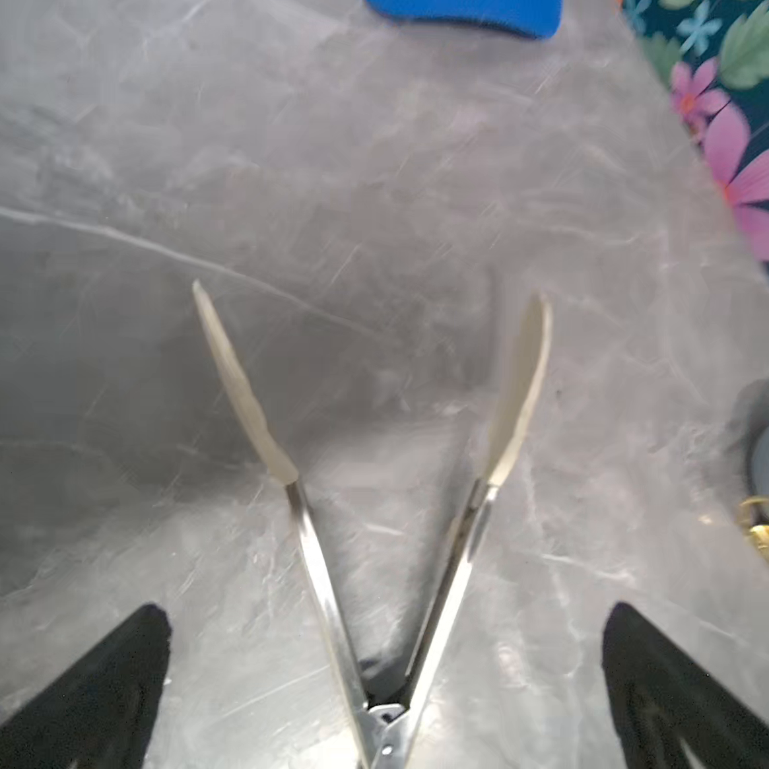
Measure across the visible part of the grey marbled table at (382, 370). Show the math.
Actual span ≈ 37.6 cm
Edge pixels: (382, 20), (382, 653)
Apparent span = 653 − 20 = 633 px
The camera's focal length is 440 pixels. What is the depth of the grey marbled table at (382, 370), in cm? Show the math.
Depth = focal length × actual span ÷ apparent span = 440 × 37.6 ÷ 633 = 26.1 cm
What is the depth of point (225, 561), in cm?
22.2
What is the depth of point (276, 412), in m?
0.24
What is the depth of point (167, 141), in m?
0.27
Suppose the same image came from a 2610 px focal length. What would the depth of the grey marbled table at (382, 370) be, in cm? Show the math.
Depth = focal length × actual span ÷ apparent span = 2610 × 37.6 ÷ 633 = 155.0 cm
